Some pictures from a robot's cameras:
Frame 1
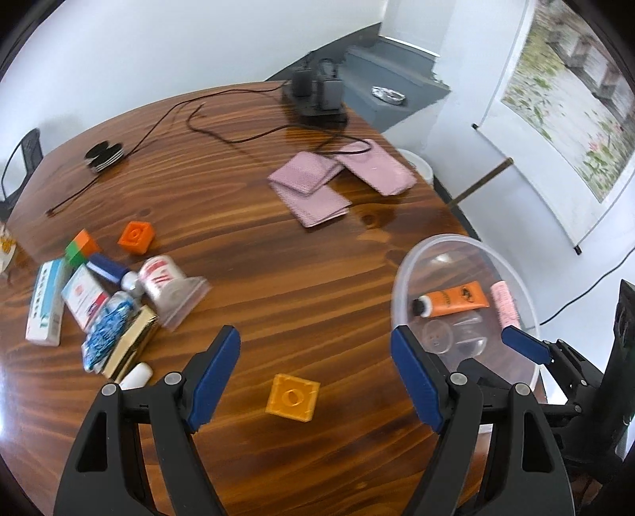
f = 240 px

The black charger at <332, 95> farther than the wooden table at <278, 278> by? My estimate is 0.128 meters.
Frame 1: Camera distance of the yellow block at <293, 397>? The depth is 0.163 meters.
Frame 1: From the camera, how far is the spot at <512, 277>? The spot at <512, 277> sits about 0.243 meters away.
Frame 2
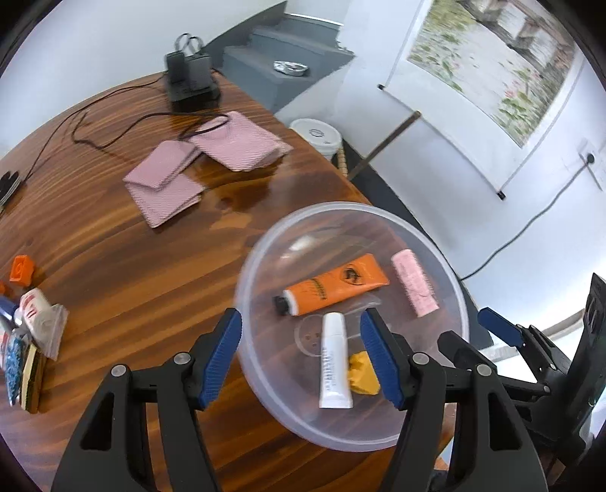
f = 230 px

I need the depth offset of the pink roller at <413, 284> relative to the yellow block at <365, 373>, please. 0.064 meters behind.
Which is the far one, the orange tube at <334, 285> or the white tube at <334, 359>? The orange tube is further.
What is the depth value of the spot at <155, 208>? Its depth is about 0.208 meters.
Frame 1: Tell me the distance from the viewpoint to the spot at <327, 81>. About 0.339 meters.
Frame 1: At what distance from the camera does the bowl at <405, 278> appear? Maybe 0.215 meters.
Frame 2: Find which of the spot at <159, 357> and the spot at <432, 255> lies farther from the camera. The spot at <432, 255> is the more distant one.
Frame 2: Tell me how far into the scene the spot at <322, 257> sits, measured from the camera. It's 0.225 meters away.
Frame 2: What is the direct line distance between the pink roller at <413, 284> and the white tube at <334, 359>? Approximately 0.112 meters.
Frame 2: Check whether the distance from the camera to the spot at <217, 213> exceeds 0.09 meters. yes
